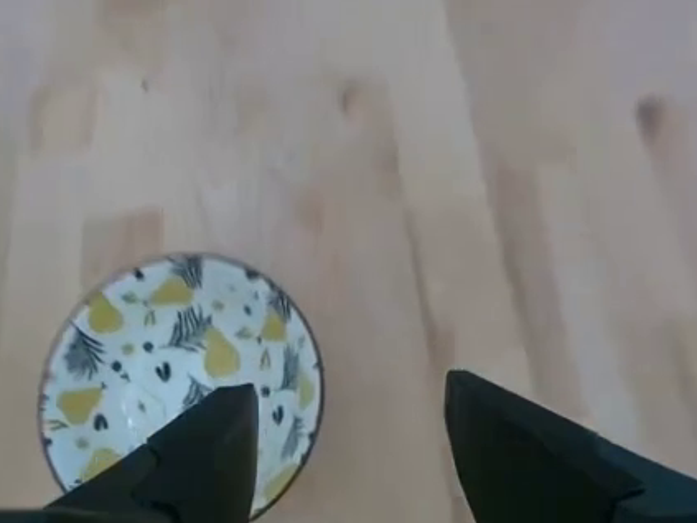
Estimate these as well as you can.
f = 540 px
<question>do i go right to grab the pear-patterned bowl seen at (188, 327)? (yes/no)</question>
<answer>no</answer>
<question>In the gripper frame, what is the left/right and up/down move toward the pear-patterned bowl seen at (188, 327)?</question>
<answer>6.5 centimetres to the left and 4.9 centimetres down</answer>
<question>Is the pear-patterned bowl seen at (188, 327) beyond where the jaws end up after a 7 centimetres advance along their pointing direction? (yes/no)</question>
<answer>yes</answer>
